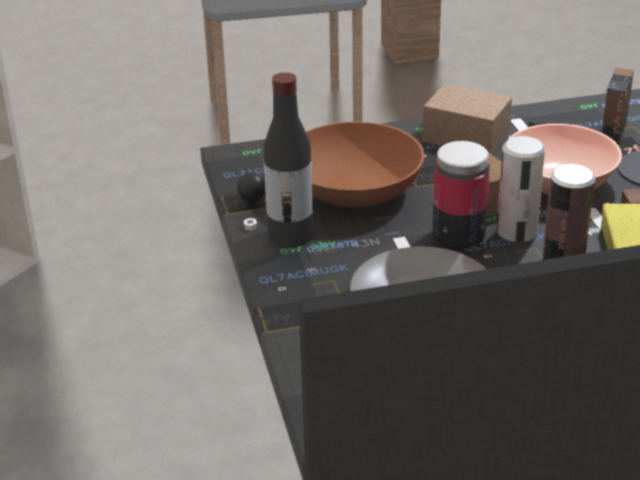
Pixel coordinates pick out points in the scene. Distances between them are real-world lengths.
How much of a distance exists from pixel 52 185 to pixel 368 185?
70.08 inches

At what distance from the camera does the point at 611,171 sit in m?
1.578

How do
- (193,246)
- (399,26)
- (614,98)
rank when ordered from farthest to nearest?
(399,26), (193,246), (614,98)

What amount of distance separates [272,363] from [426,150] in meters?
0.534

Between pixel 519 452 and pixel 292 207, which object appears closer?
pixel 519 452

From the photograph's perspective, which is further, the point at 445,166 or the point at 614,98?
the point at 614,98

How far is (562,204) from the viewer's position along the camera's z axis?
1.408 metres

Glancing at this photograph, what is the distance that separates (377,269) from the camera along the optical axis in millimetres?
1461

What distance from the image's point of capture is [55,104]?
3.648 metres

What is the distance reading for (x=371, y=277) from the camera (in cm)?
144.8

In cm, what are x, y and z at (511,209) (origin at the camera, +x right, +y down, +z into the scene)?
(24.6, -3.9, 149.8)

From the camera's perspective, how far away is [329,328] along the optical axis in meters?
1.007

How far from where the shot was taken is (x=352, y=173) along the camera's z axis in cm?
167.9

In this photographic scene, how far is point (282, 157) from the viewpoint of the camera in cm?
145.5

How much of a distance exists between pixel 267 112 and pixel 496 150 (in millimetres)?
1903

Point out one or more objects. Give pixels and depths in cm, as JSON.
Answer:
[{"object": "bottle", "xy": [288, 169], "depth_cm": 146.4}, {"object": "can", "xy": [568, 211], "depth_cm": 140.9}]

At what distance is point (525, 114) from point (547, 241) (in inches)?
16.79

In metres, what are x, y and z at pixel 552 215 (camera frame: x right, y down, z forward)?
(0.284, -0.030, 1.427)
